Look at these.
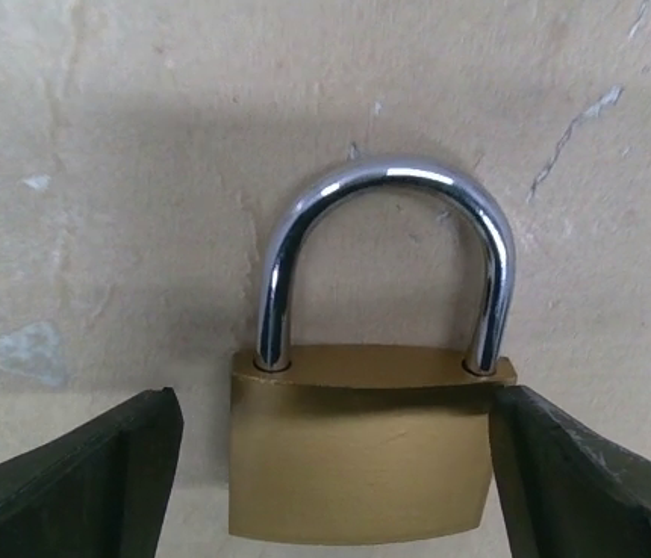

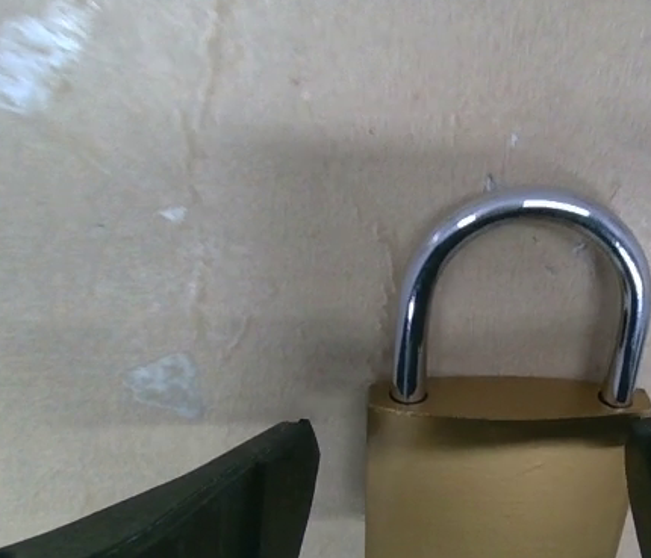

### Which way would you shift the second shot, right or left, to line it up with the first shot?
left

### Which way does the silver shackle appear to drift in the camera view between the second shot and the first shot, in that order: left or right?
left

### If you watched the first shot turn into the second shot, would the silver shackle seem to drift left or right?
right

